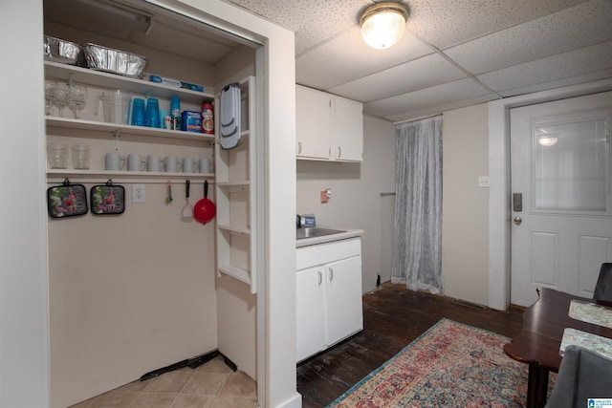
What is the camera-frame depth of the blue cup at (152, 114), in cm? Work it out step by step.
Opposite edges: (152, 97), (153, 127)
Physical span parallel to the image plane ≈ 19.5 cm
Apparent span = √((153 - 152)² + (127 - 97)²) = 30 px
Focal length ≈ 290 px
Depth = focal length · physical span / apparent span = 290 · 19.5 / 30 = 188.5 cm
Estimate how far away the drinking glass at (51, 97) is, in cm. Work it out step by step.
Opposite edges: (50, 80), (49, 115)
Physical span parallel to the image plane ≈ 19.3 cm
Apparent span = √((50 - 49)² + (115 - 80)²) = 35 px
Depth = focal length · physical span / apparent span = 290 · 19.3 / 35 = 159.9 cm
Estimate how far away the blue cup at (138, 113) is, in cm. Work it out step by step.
Opposite edges: (138, 97), (138, 125)
Physical span parallel to the image plane ≈ 18.0 cm
Apparent span = 125 - 97 = 28 px
Depth = focal length · physical span / apparent span = 290 · 18.0 / 28 = 186.4 cm
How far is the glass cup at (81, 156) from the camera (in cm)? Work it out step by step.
Opposite edges: (80, 144), (80, 169)
Physical span parallel to the image plane ≈ 15.0 cm
Apparent span = 169 - 144 = 25 px
Depth = focal length · physical span / apparent span = 290 · 15.0 / 25 = 174.0 cm
